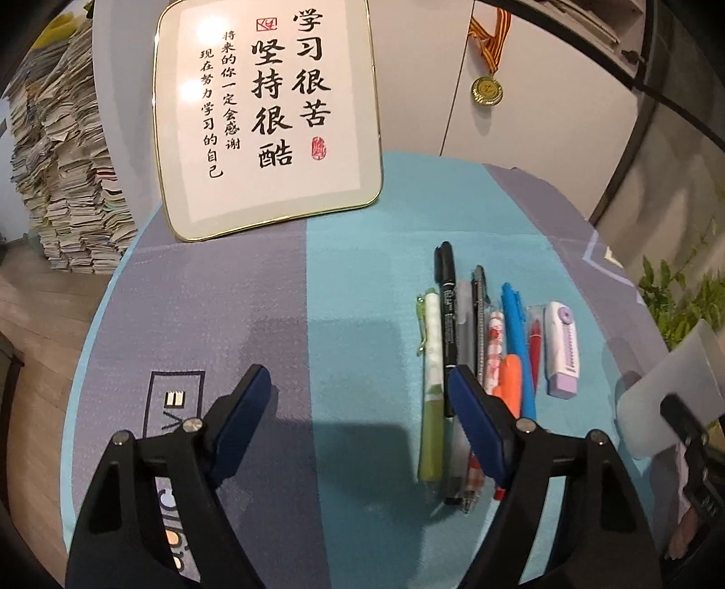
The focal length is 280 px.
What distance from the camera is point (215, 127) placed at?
0.542 feet

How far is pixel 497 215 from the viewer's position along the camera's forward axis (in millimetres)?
272

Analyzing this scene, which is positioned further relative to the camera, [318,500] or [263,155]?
[263,155]

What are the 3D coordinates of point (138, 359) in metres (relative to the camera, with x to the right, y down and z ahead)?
(-0.143, 0.041, 0.131)

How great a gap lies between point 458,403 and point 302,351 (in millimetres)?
92

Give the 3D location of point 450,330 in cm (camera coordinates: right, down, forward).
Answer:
(5.3, 2.1, 16.5)

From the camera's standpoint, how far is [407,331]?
0.170 m

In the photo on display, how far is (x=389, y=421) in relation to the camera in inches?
5.26

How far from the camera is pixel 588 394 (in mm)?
147

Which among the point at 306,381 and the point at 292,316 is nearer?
the point at 306,381

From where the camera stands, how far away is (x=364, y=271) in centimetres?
19.8

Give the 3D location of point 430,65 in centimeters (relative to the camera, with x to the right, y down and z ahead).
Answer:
(12.3, -42.8, 37.2)

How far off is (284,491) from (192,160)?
0.231 m

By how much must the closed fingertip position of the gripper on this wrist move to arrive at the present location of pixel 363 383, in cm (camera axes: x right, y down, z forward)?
(0.0, 1.3, 1.5)

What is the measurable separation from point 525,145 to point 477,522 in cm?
67.6

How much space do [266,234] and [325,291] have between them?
7.5cm

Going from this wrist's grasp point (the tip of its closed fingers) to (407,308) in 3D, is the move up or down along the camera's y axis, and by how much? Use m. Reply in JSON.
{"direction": "up", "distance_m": 0.027}

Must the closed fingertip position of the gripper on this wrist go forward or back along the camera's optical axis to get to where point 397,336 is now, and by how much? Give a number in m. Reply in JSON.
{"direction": "forward", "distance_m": 0.036}

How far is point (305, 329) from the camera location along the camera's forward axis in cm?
16.3

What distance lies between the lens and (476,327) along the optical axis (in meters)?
0.169

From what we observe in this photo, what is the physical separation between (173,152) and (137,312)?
12.6cm

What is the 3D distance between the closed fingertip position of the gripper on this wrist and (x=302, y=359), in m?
0.040

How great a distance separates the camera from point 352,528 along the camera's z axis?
0.096m

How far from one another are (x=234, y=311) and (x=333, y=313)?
65 mm

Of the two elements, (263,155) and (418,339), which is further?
(263,155)
